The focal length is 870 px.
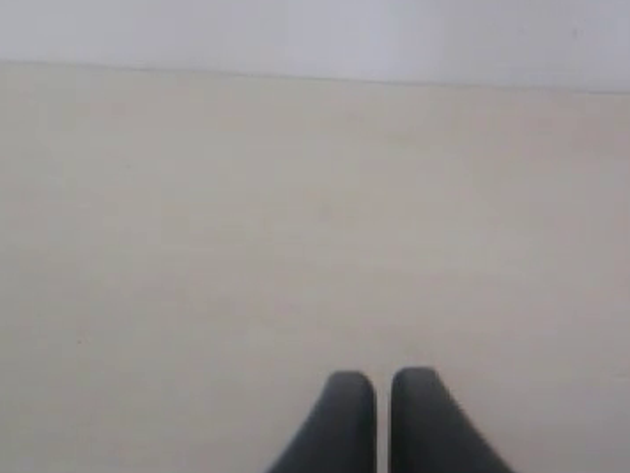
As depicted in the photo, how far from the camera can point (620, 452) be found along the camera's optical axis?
296 millimetres

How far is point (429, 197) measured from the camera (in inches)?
17.65

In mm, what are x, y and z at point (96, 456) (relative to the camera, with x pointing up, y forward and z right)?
(-74, 304, -74)

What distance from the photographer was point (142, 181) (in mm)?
464

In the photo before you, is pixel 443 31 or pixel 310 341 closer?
pixel 310 341

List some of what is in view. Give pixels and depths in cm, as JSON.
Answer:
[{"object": "desk", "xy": [89, 291], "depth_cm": 38.3}]

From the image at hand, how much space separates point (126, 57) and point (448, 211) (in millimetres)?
271

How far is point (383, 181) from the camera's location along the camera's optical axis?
0.46 m

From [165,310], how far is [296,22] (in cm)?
26.4

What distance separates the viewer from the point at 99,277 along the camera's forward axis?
1.285ft

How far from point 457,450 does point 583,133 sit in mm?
452

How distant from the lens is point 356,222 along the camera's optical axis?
427 mm

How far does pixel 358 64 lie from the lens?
577 mm

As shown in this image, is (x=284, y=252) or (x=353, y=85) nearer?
(x=284, y=252)

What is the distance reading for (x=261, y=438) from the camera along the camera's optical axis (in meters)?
0.31

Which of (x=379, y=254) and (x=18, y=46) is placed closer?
(x=379, y=254)

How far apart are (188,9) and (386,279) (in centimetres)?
27.1

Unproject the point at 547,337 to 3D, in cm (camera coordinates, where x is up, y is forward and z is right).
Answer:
(-4.1, 35.0, 9.5)
